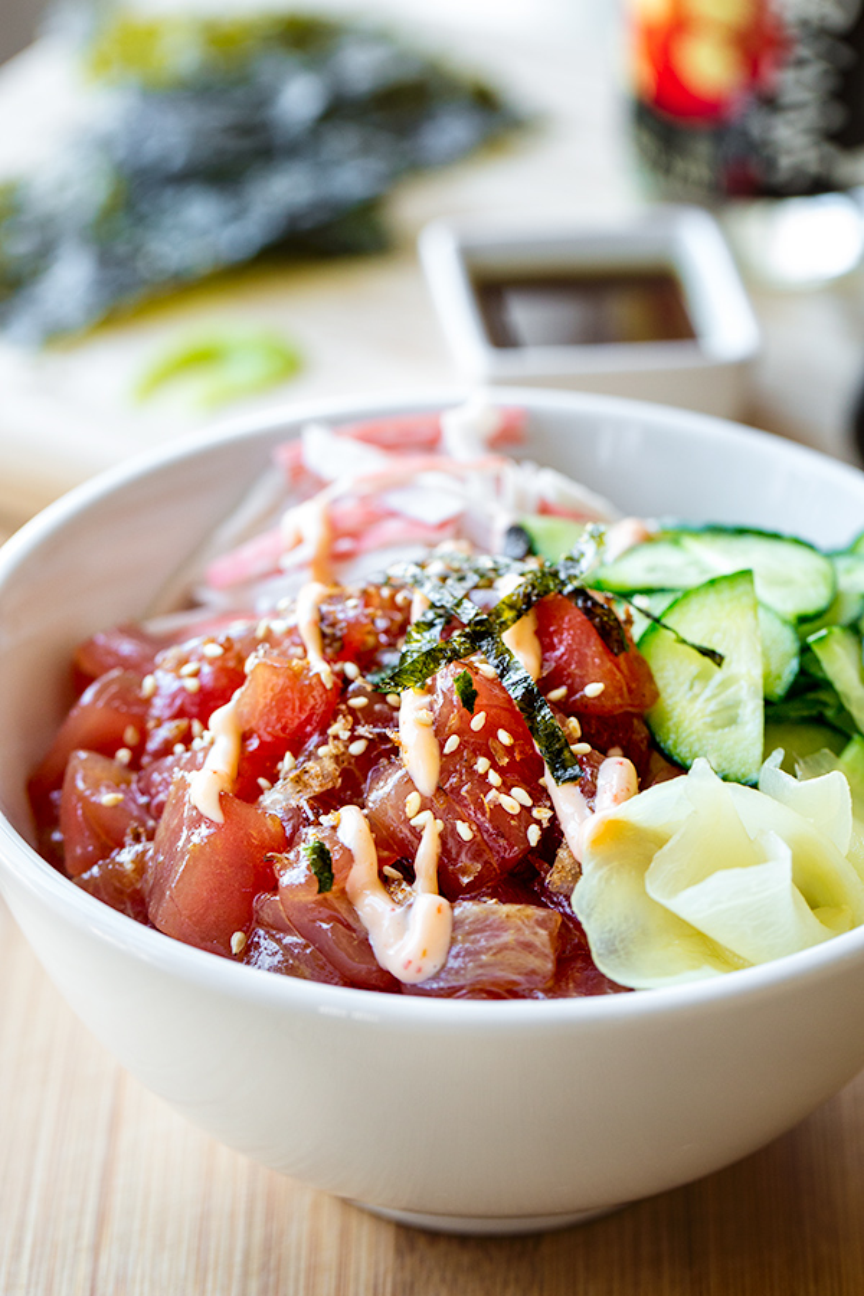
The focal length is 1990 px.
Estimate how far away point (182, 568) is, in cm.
37.2
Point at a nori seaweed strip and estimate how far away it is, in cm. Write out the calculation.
Position in the image: (509, 680)
Edges: (435, 647), (581, 766)
Span in the image = √((581 - 435)² + (766 - 647)²) = 188 px
True span ≈ 2.8 cm
Distance = focal length · true span / span in the image = 1990 · 2.8 / 188 = 29.6 cm
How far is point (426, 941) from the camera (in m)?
0.271
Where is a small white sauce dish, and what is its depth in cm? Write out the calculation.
Position in the image: (599, 258)
Edges: (426, 278), (758, 333)
Span in the image = √((758 - 426)² + (333 - 278)²) = 337 px
True span ≈ 8.6 cm
Distance = focal length · true span / span in the image = 1990 · 8.6 / 337 = 50.8 cm
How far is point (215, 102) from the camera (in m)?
0.641
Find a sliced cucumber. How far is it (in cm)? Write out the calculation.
Position in the image: (727, 553)
Edges: (604, 568), (834, 576)
Span in the image = √((834 - 604)² + (576 - 568)²) = 230 px
True span ≈ 3.9 cm
Distance = focal length · true span / span in the image = 1990 · 3.9 / 230 = 33.7 cm
